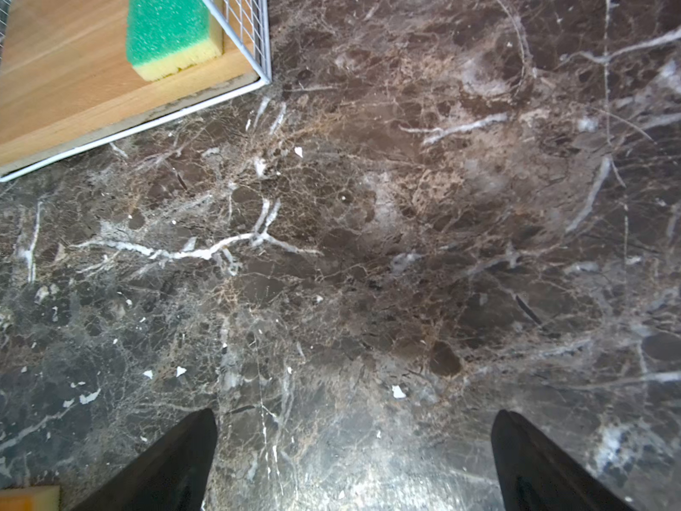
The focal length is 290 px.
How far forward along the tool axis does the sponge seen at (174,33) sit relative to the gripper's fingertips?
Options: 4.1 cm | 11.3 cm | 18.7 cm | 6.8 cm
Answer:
18.7 cm
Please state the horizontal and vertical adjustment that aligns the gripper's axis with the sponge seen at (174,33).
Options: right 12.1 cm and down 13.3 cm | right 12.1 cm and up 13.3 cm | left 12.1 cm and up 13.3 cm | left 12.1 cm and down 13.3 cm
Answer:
left 12.1 cm and up 13.3 cm
